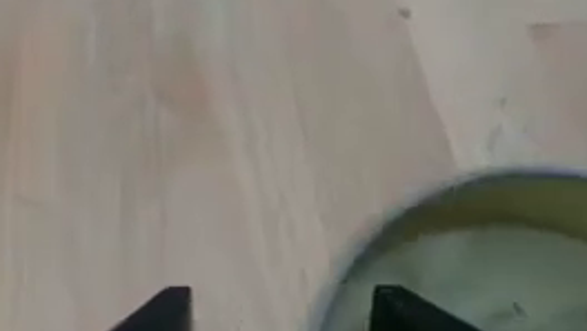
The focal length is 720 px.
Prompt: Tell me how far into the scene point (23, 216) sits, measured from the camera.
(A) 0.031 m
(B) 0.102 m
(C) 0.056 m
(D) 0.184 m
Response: (D) 0.184 m

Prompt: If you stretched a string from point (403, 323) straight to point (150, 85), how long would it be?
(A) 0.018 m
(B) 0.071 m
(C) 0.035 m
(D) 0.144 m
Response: (D) 0.144 m

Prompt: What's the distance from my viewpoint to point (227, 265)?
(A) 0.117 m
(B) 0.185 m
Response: (B) 0.185 m

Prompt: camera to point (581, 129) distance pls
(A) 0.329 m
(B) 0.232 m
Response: (B) 0.232 m

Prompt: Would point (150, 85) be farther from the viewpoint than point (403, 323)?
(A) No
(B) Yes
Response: (B) Yes

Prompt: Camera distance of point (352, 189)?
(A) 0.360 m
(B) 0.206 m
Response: (B) 0.206 m

